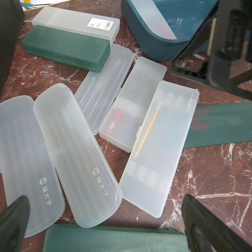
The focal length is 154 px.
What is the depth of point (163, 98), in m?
0.27
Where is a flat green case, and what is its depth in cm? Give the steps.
Pixel: (226, 124)
Edge pixels: (222, 103), (227, 143)
Span in pixels = √((227 − 222)² + (143 − 103)²) = 40 px
Actual span ≈ 7.4 cm
Depth = focal length × actual span ÷ span in pixels = 154 × 7.4 ÷ 40 = 28.5 cm
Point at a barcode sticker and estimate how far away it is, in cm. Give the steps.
Pixel: (101, 24)
Edge pixels: (89, 21), (111, 26)
Span in pixels = √((111 − 89)² + (26 − 21)²) = 23 px
Actual span ≈ 5.6 cm
Depth = focal length × actual span ÷ span in pixels = 154 × 5.6 ÷ 23 = 37.5 cm
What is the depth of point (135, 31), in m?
0.37
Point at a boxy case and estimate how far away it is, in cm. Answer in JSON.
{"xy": [75, 22], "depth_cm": 37.3}
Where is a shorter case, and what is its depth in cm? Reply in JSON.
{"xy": [125, 110], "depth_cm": 29.5}
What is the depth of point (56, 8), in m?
0.40
